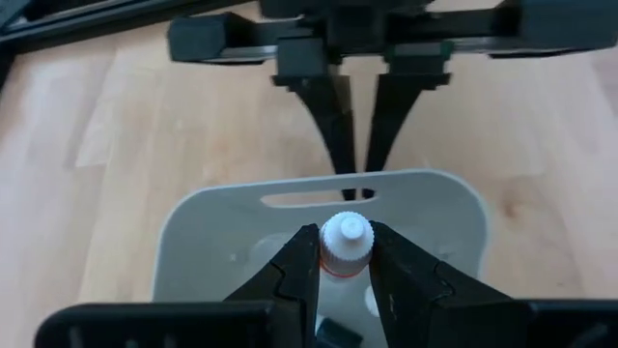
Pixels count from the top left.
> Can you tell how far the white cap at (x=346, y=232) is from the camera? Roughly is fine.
Close to 9 centimetres.
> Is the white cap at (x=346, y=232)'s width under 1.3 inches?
yep
